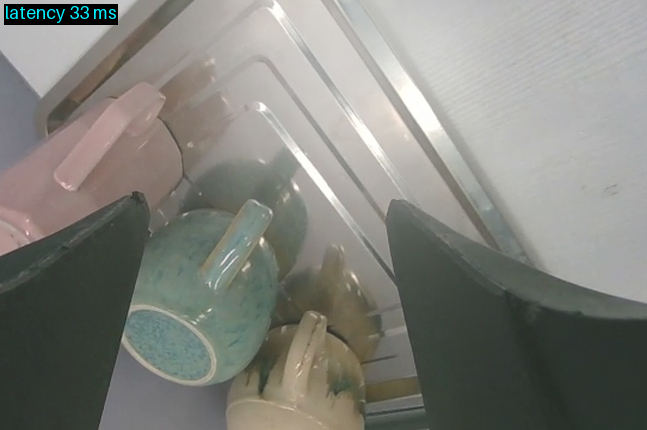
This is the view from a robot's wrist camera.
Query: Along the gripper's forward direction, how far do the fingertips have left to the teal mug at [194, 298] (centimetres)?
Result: 2.4 centimetres
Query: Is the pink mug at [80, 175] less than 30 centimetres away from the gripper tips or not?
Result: yes
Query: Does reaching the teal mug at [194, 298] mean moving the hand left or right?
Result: left
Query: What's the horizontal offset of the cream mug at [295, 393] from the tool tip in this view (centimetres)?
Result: right by 1.5 centimetres
